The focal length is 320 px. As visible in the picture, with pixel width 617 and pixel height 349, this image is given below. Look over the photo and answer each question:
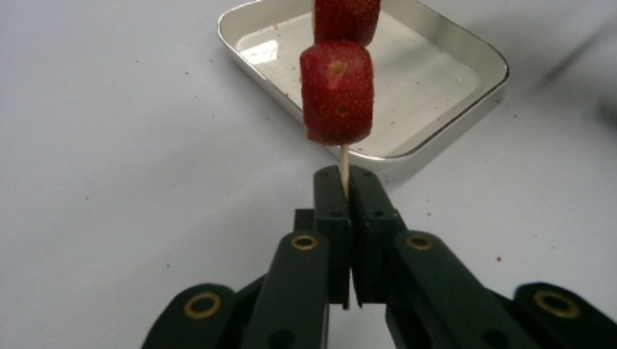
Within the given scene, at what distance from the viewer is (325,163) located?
0.166 metres

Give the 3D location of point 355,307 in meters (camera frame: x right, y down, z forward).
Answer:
(0.018, 0.051, 0.122)

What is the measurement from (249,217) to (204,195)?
2.4cm

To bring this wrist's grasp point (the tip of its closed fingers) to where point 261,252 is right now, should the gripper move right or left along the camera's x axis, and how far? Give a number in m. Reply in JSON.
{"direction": "left", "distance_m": 0.030}

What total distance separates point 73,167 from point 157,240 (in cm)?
5.9

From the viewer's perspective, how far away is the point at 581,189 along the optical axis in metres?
0.177

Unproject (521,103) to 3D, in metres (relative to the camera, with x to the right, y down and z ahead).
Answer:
(0.145, -0.048, 0.214)

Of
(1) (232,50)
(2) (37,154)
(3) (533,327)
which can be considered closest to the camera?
(3) (533,327)

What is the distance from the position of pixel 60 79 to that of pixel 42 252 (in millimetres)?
108

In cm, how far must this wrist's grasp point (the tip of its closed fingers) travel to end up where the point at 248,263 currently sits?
5.0

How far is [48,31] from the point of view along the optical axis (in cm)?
20.2

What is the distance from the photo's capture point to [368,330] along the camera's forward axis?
123 mm

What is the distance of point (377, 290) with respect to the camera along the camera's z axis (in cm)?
7.6

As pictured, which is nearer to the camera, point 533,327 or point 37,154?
point 533,327

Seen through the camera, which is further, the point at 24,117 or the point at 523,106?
the point at 523,106

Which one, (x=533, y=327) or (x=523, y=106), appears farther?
(x=523, y=106)

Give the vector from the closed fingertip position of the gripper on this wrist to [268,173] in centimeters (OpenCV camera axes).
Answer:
(-3.0, -0.8, 4.5)

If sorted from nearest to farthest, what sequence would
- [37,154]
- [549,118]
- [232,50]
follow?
[37,154] → [232,50] → [549,118]

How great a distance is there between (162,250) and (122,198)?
0.033m

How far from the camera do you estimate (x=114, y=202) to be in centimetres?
14.1

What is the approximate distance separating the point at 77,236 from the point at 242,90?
112 mm

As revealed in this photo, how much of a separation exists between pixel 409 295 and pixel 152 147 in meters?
0.145

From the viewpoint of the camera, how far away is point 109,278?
123 millimetres

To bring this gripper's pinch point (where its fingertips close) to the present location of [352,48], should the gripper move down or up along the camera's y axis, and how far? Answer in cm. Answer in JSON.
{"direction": "up", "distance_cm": 3.7}

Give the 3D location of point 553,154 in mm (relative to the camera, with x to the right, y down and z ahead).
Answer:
(149, -12, 190)

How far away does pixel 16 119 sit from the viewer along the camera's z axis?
0.526ft

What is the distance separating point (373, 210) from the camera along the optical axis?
0.257 feet
